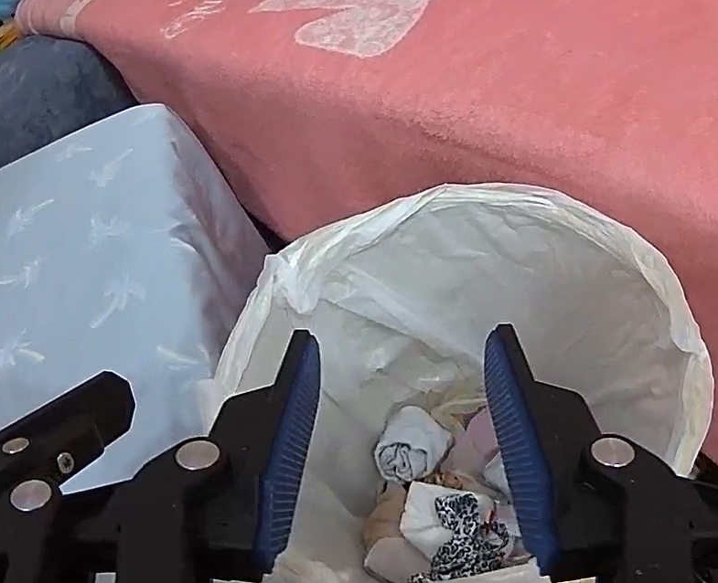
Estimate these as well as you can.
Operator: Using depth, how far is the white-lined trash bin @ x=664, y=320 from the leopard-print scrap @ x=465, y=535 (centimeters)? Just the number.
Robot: 19.4
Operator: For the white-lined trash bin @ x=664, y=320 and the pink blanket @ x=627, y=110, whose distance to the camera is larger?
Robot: pink blanket
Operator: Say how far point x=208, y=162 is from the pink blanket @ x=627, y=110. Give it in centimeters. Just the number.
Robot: 39.7
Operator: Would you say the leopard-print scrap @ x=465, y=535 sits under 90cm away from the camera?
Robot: Yep.
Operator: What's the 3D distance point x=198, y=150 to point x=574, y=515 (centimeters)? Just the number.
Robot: 54.0
